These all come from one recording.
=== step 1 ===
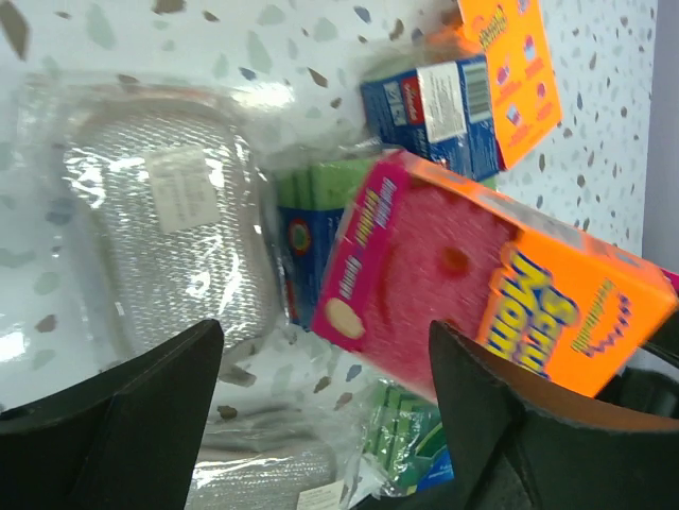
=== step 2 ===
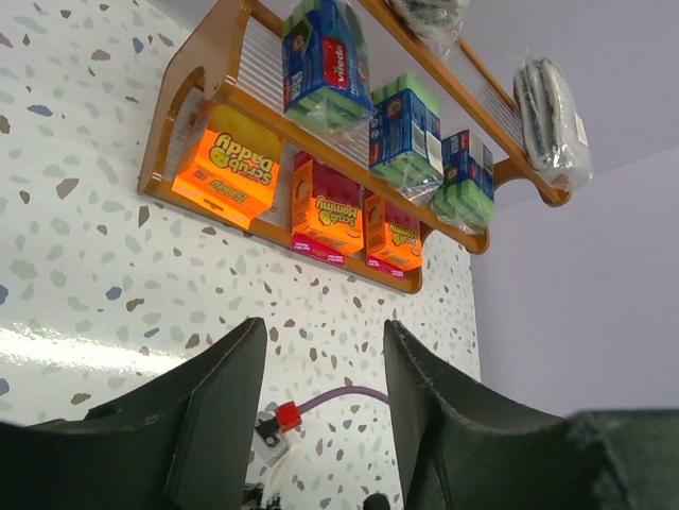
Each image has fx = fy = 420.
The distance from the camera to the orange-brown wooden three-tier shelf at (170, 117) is 45.0 cm.
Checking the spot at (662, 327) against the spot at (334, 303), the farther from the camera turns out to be the spot at (662, 327).
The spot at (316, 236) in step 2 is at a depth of 56.9 cm.
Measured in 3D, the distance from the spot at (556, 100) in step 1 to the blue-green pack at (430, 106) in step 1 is 19.8 cm.
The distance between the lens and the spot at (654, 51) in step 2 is 61.9 cm.
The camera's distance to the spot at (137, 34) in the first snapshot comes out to 23.2 cm.
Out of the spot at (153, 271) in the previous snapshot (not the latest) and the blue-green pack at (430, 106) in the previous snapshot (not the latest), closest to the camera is the spot at (153, 271) in the previous snapshot (not the latest).
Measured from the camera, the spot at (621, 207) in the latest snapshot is 84.4 cm away.
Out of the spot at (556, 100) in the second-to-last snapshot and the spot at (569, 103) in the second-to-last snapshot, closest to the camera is the spot at (556, 100) in the second-to-last snapshot.
